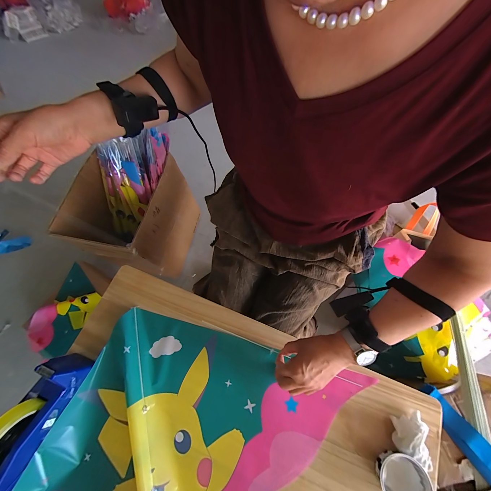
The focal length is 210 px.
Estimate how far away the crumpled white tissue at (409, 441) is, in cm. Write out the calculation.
Edges: (419, 410), (425, 470)
True size ~ 11.0 cm
Size in pixels = sqrt((425 - 419)**2 + (470 - 410)**2) = 60 px
Distance = focal length * true size / size in pixels = 210 * 11.0 / 60 = 38.5 cm
